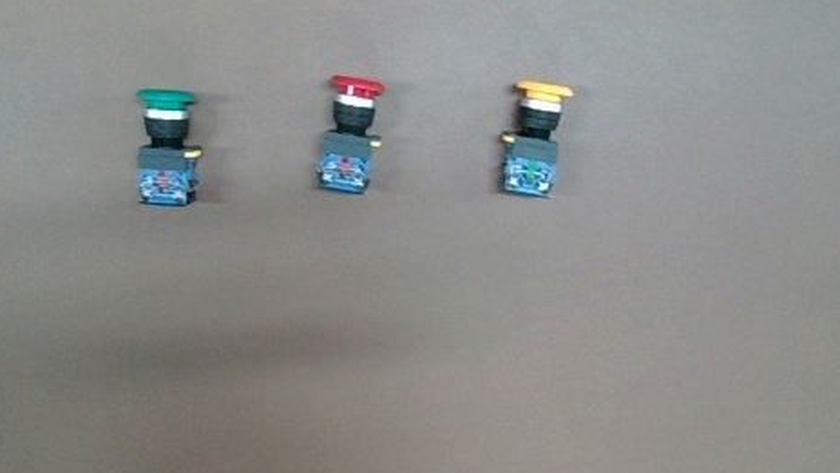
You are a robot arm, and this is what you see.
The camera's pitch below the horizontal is 81 deg.
